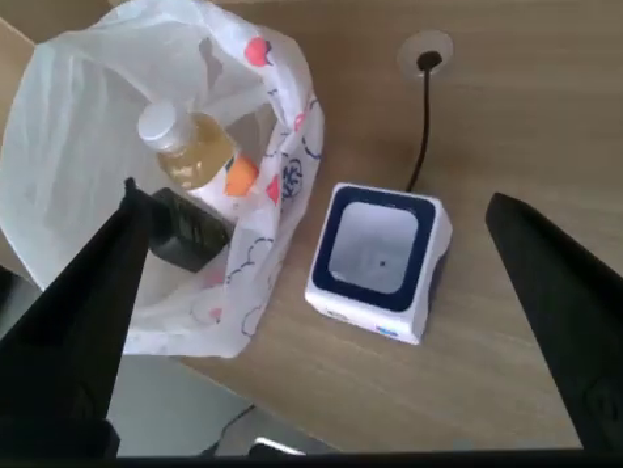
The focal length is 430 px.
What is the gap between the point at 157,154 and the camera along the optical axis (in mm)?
342

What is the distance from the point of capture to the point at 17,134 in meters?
0.344

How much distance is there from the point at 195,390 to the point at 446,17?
1.094m

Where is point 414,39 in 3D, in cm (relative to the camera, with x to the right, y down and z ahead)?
(11.2, -21.3, 47.6)

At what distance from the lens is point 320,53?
53.0 cm

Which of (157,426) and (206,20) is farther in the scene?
(157,426)

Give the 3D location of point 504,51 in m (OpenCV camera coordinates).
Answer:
(0.187, -0.178, 0.427)

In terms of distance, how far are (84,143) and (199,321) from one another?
20.3 centimetres

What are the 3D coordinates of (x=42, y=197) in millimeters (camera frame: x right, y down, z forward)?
(-228, -31, 347)

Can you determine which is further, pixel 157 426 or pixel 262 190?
pixel 157 426

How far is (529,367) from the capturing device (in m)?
0.325

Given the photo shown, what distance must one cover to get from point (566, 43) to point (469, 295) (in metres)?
0.253

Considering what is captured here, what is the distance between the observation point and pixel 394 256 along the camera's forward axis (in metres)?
0.335

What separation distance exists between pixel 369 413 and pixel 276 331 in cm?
11.3

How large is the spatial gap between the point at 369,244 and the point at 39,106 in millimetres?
305

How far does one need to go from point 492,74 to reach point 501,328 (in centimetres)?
24.4

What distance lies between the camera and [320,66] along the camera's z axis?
0.521 meters

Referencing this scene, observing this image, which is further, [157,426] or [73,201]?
[157,426]

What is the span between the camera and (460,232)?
38.0 cm

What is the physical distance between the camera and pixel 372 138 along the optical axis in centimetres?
45.2

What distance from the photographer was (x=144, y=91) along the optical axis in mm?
439
